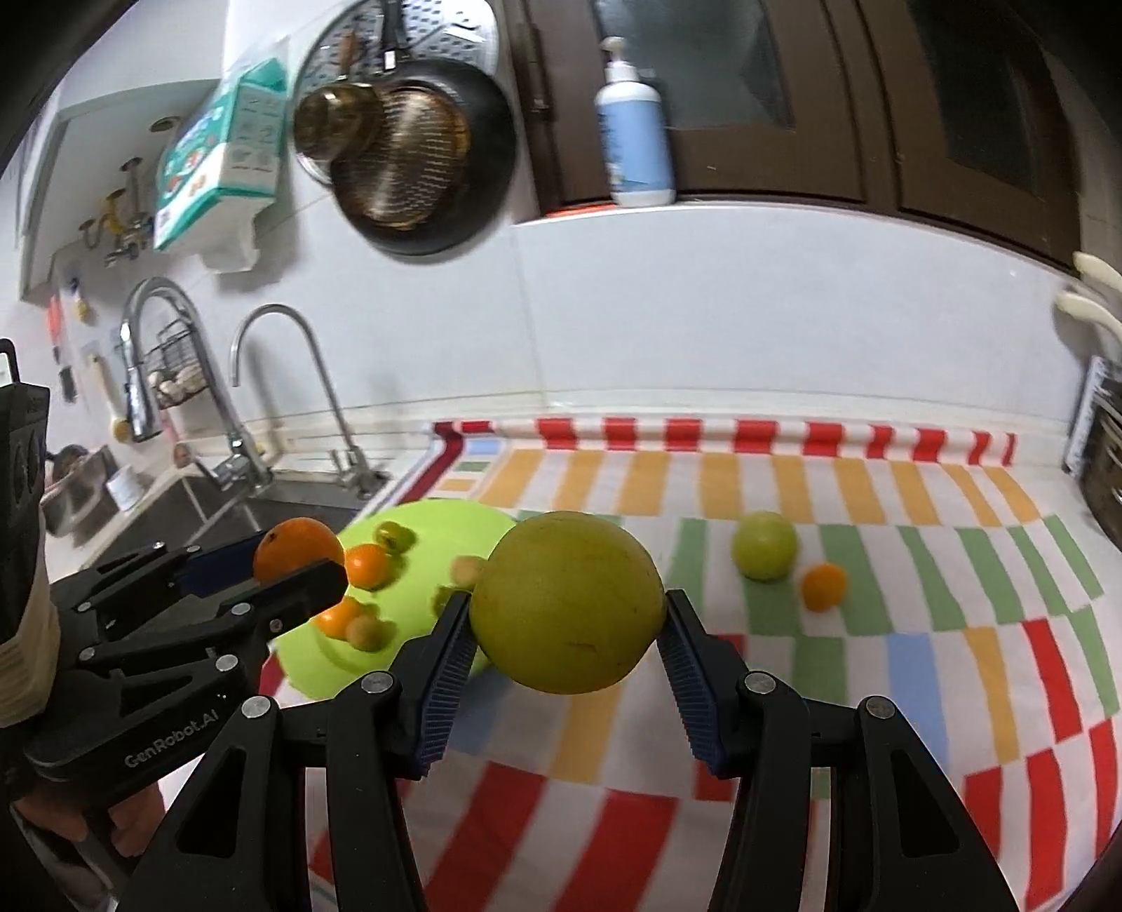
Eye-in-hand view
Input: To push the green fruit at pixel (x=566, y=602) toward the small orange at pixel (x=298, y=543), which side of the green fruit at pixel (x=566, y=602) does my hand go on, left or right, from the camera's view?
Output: Right.
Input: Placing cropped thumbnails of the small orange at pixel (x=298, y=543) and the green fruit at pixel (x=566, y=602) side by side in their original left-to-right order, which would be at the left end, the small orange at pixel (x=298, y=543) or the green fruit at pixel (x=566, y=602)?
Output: The small orange.
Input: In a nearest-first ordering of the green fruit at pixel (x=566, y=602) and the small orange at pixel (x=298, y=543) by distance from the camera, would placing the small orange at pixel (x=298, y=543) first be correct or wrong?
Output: Wrong.
